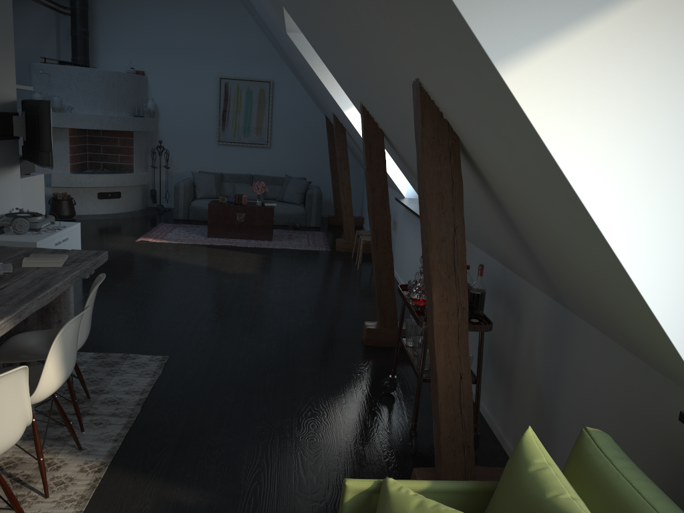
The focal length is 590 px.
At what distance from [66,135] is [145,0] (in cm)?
282

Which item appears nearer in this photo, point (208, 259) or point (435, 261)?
point (435, 261)

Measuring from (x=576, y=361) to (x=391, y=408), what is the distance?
4.62ft

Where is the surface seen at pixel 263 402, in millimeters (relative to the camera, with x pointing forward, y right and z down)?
(3613, -479, 890)

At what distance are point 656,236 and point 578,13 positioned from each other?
61cm

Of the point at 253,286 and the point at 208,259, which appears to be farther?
the point at 208,259

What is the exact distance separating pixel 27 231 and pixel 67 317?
2237mm

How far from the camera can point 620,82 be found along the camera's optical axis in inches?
58.1

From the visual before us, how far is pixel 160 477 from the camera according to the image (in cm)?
279

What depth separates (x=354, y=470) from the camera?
2960 millimetres

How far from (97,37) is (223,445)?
932cm

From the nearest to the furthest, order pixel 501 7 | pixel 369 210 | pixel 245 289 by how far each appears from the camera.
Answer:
pixel 501 7 → pixel 369 210 → pixel 245 289

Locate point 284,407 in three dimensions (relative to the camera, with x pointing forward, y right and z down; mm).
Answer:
(3571, -348, 908)

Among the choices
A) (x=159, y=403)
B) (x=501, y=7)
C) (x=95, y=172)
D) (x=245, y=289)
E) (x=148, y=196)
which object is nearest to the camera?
(x=501, y=7)

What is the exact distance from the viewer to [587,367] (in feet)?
7.97

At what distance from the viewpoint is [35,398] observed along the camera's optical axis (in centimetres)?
249

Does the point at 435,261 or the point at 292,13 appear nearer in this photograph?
the point at 435,261

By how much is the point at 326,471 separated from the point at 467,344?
3.38ft

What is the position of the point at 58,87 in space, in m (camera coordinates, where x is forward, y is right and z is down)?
(9.14, -4.37, -2.61)

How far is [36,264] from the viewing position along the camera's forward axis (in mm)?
3331

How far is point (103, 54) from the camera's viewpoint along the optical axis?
1031 centimetres

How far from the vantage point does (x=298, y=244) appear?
8444 millimetres

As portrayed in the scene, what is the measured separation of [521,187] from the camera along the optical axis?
6.44ft
